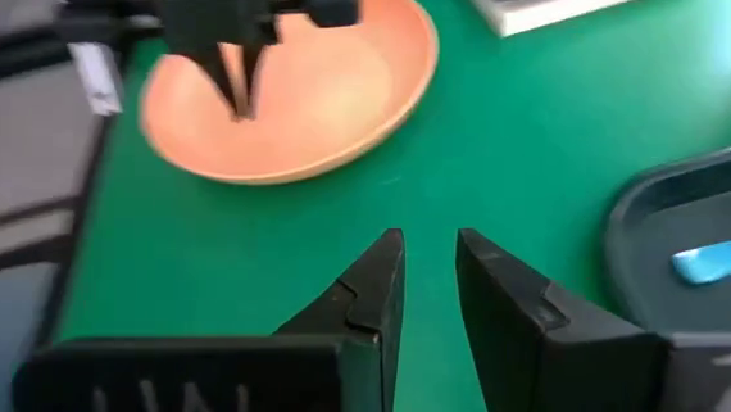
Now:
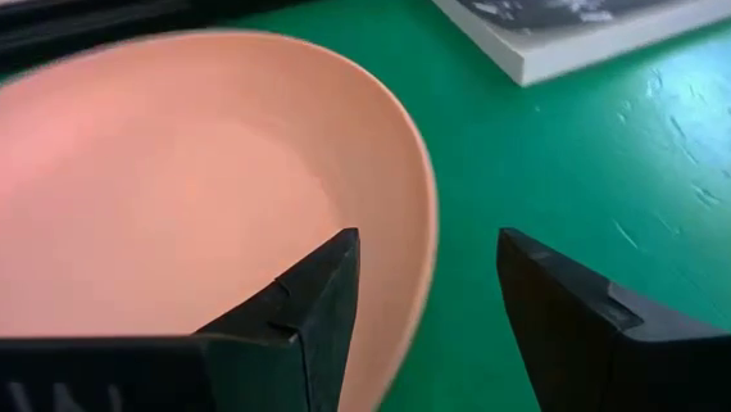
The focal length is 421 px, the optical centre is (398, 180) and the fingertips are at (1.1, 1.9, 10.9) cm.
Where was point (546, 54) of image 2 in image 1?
[522, 15]
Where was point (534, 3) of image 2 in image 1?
out of view
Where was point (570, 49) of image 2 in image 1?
[538, 12]
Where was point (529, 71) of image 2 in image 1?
[508, 27]
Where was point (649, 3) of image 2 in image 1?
out of view
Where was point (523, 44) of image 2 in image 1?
[508, 8]
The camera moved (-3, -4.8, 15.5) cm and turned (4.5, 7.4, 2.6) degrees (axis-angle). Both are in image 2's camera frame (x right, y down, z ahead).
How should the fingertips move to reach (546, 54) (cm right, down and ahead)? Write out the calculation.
Match in image 1: (522, 15)
Lens distortion: small
With the camera's turn undone = (522, 15) rotated by (-4.5, -7.4, -2.6) degrees = (456, 52)
Shift in x = 456 - 546 = -90 px
Pixels from centre = 456 - 398 = 58 px
Depth = (focal length * move right - pixels from centre * move ahead) / shift = (421 * (-3) - 58 * 15.5) / (-90) = (-1263 - 899) / (-90) = -2162 / (-90) = 24.0 cm
Right of the camera = (x - centre x) * depth / focal length = (546 - 398) * 24.0 / 421 = 8.4 cm
Down from the camera = (y - centre y) * depth / focal length = (54 - 180) * 24.0 / 421 = -7.2 cm
Offset = (right, down, depth) - fingertips = (8.4, -7.2, 24.0) - (1.1, 1.9, 10.9) = (7.3, -9.1, 13.1) cm
Between the fingers? no
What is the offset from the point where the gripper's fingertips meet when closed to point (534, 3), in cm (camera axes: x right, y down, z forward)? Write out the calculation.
Match in image 1: out of view, so can't triangulate
Depth by eye: about 26.4 cm
Right of the camera = (x - centre x) * depth / focal length = (534 - 398) * 26.4 / 421 = 8.5 cm
Down from the camera = (y - centre y) * depth / focal length = (3 - 180) * 26.4 / 421 = -11.1 cm
Offset = (right, down, depth) - fingertips = (8.5, -11.1, 26.4) - (1.1, 1.9, 10.9) = (7.4, -13.0, 15.5) cm
Between the fingers? no
